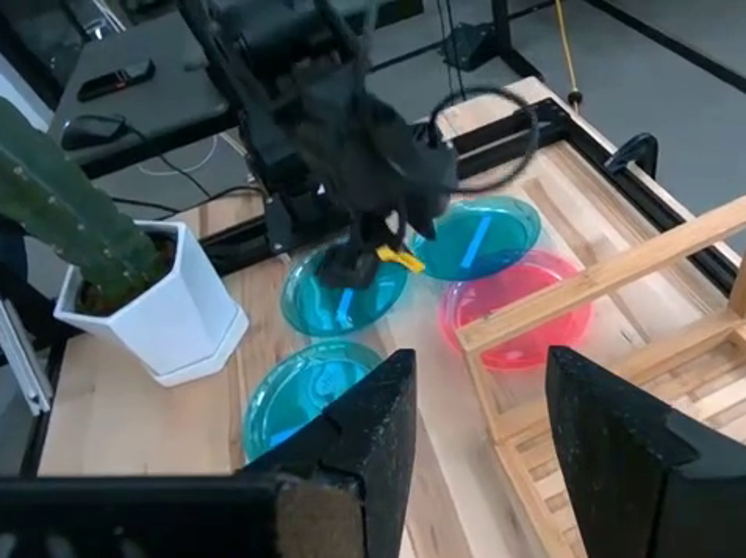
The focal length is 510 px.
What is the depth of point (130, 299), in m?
0.495
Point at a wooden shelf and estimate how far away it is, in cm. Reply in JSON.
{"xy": [707, 389], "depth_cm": 43.8}
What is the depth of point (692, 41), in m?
2.466
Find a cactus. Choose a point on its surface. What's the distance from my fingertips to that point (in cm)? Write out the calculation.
Where the fingertips would meet: at (483, 368), depth: about 10.9 cm
Cactus: at (43, 189), depth: about 41.1 cm
Ahead = object depth - fingertip depth = 41.1 - 10.9 = 30.2 cm
Right of the fingertips: about -33.2 cm
Down from the fingertips: about -9.5 cm
Total distance = sqrt(ahead^2 + right^2 + down^2) = sqrt(30.2^2 + (-33.2)^2 + (-9.5)^2) = 45.9 cm
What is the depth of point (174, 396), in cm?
56.7
